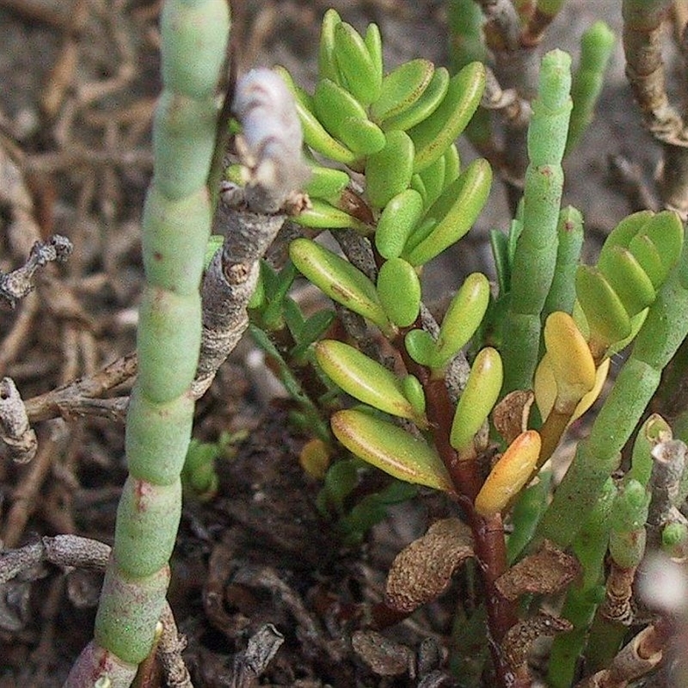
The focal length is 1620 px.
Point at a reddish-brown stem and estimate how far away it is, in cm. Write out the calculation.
Location: (479, 524)
Opposite edges: (412, 361), (512, 684)
Apparent size = sqrt((512 - 412)^2 + (684 - 361)^2) = 338 px
True size ≈ 3.0 cm
Distance = focal length * true size / apparent size = 1620 * 3.0 / 338 = 14.4 cm
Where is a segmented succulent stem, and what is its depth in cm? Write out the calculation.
Location: (538, 221)
Opposite edges: (515, 389), (559, 51)
Apparent size = sqrt((559 - 515)^2 + (389 - 51)^2) = 341 px
True size ≈ 3.0 cm
Distance = focal length * true size / apparent size = 1620 * 3.0 / 341 = 14.3 cm
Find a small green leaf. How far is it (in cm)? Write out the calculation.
Location: (390, 449)
Opposite edges: (332, 416), (454, 490)
Apparent size = sqrt((454 - 332)^2 + (490 - 416)^2) = 143 px
True size ≈ 1.2 cm
Distance = focal length * true size / apparent size = 1620 * 1.2 / 143 = 13.6 cm
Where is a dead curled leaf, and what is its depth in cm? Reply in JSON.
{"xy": [427, 565], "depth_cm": 14.2}
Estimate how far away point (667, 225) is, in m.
0.132
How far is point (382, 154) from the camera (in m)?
0.136
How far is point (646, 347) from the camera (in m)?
0.135
